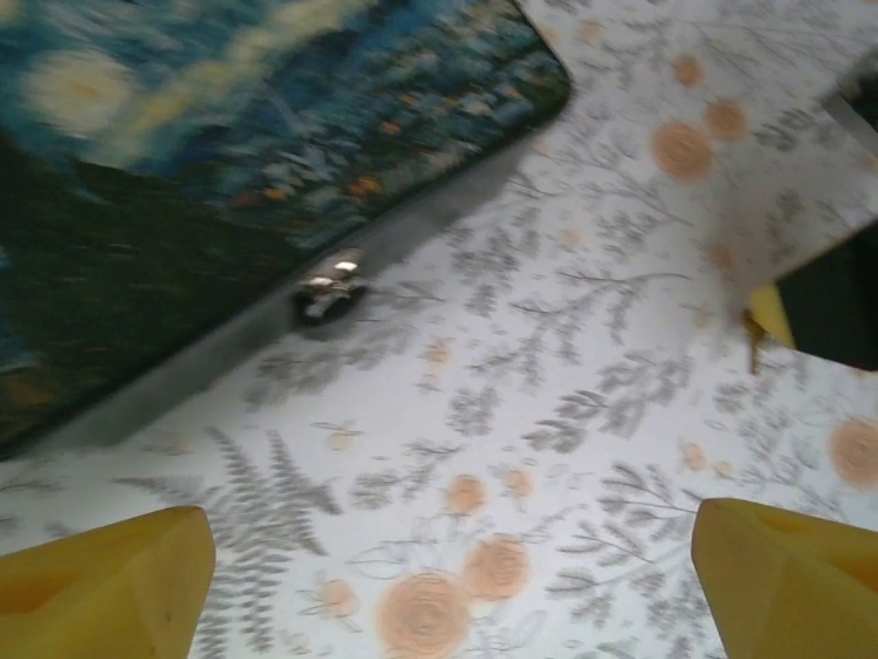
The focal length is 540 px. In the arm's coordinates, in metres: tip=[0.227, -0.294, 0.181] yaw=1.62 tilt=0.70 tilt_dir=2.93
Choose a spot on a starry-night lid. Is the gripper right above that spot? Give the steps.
Starry-night lid: at (206, 165)
Where the gripper would land: (378, 478)
Gap right in the picture ≈ -0.066 m
Gap up in the picture ≈ 0.105 m
Picture right, in the arm's axes = (cos(yaw), sin(yaw)) = (cos(1.62), sin(1.62)) = (-0.049, 0.999)
Picture up, in the arm's axes = (-sin(yaw), cos(yaw)) = (-0.999, -0.049)
Move = gap right × picture right + gap up × picture up = -0.066 × (-0.049, 0.999) + 0.105 × (-0.999, -0.049) = (-0.102, -0.071) m
Target = tip + move = (0.227, -0.294) + (-0.102, -0.071) = (0.125, -0.365) m
Distance to move = √((-0.102)² + (-0.071)²) = 0.124 m
Lined up (within 0.02 m)? 0.124 ≥ 0.02, so no
